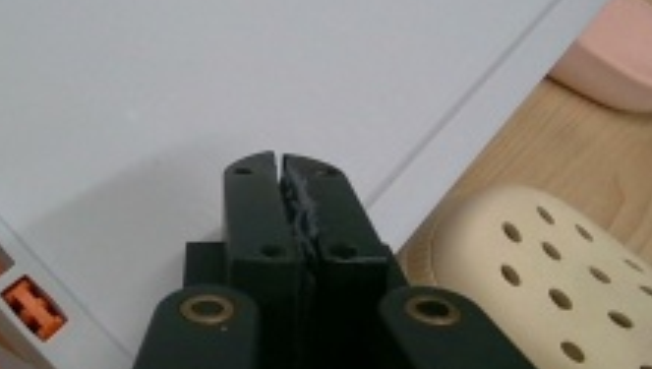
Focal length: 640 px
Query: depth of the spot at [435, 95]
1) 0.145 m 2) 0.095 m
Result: 1) 0.145 m
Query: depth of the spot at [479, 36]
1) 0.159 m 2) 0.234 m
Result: 1) 0.159 m
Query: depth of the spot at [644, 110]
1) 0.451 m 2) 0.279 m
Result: 1) 0.451 m
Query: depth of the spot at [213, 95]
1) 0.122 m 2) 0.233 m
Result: 1) 0.122 m
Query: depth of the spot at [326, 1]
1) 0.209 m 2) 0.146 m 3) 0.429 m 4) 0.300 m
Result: 2) 0.146 m
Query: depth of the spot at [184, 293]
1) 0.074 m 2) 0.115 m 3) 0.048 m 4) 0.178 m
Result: 1) 0.074 m
